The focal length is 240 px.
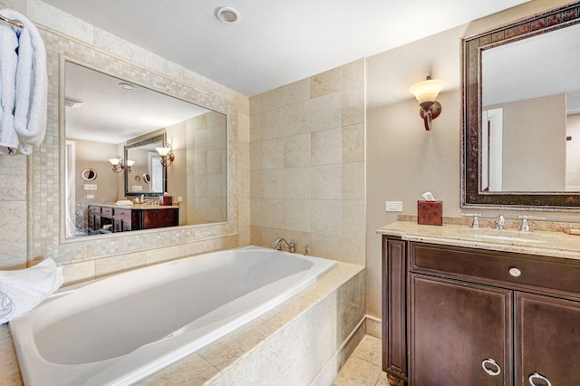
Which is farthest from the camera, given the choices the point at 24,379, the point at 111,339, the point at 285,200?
the point at 285,200

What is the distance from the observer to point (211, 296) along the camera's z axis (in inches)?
79.0

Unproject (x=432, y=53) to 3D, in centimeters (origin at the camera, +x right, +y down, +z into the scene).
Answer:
(105, -103, 176)

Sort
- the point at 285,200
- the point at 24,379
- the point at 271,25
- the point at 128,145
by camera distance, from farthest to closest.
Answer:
the point at 285,200
the point at 128,145
the point at 271,25
the point at 24,379

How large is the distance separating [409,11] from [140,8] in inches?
67.3

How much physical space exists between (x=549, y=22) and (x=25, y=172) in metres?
3.17

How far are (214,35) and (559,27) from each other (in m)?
2.15

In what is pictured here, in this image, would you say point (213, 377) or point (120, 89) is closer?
point (213, 377)

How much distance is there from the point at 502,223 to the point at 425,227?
42cm

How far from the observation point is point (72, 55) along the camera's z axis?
62.2 inches

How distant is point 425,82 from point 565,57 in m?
0.70

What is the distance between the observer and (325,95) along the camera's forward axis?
2262mm

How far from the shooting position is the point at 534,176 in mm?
1419

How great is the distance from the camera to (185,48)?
6.31ft

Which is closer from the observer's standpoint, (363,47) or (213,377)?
(213,377)

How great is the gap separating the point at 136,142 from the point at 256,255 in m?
1.47

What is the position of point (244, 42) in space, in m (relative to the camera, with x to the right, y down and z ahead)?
(-0.35, -1.17, 1.85)

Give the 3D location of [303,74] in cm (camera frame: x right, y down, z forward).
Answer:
(13, -116, 234)

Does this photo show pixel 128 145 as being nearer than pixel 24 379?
No

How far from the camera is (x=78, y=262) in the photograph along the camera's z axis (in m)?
1.59

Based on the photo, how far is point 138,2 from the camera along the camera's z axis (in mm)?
1463

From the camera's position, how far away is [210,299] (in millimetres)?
1992

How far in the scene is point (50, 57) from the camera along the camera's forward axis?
149cm
